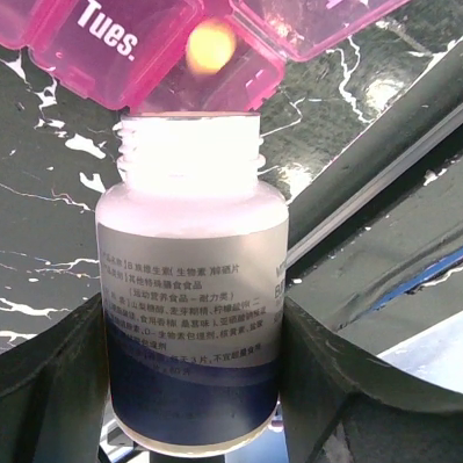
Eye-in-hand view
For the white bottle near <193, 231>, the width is 46mm.
